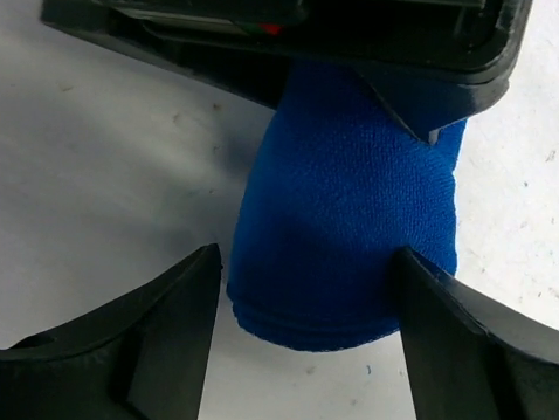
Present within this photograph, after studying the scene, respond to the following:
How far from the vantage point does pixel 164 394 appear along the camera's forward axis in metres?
0.09

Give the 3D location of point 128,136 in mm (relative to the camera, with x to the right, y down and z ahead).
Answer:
(-53, -26, 163)

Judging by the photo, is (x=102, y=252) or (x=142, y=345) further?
(x=102, y=252)

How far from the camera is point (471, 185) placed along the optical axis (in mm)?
213

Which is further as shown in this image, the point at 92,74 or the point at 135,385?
the point at 92,74

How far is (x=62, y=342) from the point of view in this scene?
0.08 m

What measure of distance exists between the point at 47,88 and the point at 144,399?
0.371 feet

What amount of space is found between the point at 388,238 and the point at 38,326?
12.8 cm

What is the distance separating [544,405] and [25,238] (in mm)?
161

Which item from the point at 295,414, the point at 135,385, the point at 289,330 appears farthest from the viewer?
the point at 295,414

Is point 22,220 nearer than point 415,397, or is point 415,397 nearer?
point 415,397

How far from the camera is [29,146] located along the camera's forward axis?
0.509 feet

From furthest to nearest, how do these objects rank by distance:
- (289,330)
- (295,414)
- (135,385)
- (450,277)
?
(295,414)
(289,330)
(450,277)
(135,385)

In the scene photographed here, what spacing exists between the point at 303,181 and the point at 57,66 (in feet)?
0.30

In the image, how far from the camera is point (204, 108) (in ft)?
0.55

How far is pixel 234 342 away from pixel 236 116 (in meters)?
0.09

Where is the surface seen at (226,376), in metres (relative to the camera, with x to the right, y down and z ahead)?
(-0.022, 0.070, 0.198)

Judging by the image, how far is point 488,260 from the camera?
0.747 feet

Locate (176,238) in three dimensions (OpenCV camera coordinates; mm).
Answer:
(-39, 11, 177)

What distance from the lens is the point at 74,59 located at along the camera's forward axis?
15.3 cm

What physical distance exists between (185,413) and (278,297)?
0.141 feet

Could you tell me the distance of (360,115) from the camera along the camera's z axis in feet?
0.41

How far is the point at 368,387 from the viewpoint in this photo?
0.22 m
